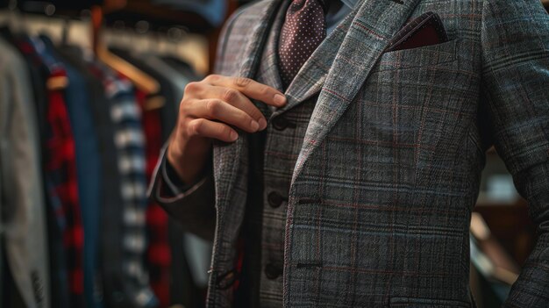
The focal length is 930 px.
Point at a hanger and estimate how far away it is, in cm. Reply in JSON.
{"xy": [117, 60], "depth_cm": 231.6}
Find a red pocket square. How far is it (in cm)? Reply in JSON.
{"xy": [419, 33], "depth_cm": 112.5}
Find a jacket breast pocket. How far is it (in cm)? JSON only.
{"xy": [419, 56], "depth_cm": 112.2}
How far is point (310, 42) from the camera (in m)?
1.202
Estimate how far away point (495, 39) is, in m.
1.113
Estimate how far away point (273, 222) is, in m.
1.195
